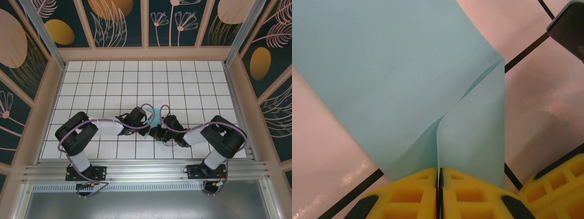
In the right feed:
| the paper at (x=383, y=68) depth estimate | 4 inches |
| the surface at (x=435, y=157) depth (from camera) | 4 inches |
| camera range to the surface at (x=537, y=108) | 5 inches |
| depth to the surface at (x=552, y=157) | 4 inches |
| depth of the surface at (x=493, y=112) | 4 inches |
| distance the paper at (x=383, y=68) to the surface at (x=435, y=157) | 2 inches |
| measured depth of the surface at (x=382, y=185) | 3 inches |
